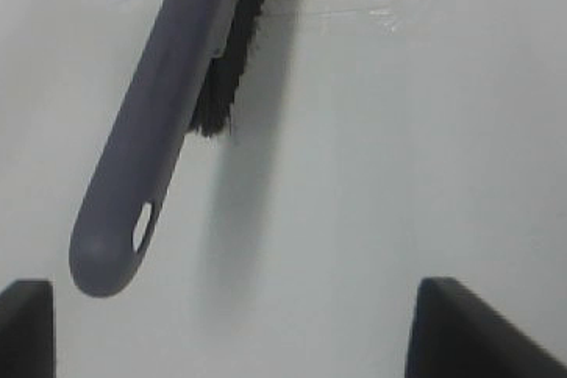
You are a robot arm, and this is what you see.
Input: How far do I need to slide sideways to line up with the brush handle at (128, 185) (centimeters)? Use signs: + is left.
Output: +3.7
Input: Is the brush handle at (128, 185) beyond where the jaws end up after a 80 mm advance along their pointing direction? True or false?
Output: True
